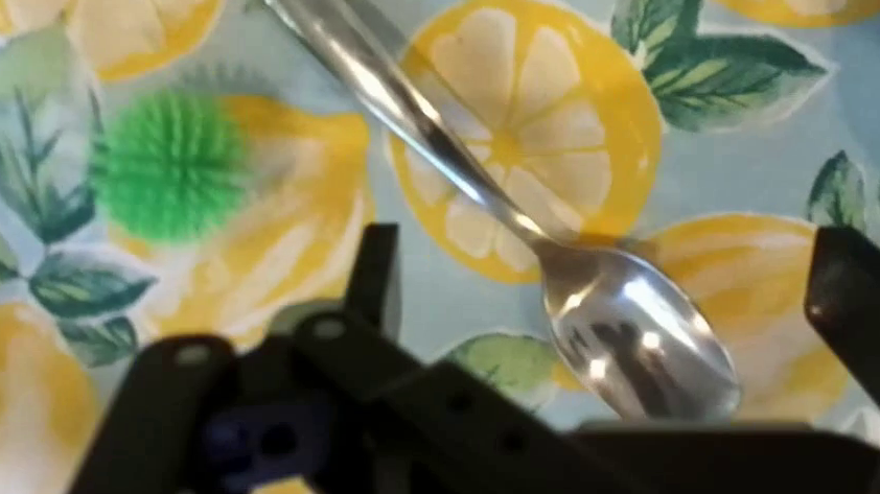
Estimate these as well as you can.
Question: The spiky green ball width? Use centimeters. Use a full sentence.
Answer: The width of the spiky green ball is 4.2 centimetres.

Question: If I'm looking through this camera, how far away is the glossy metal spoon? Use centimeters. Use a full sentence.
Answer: Measured from the camera, the glossy metal spoon is 20.6 centimetres away.

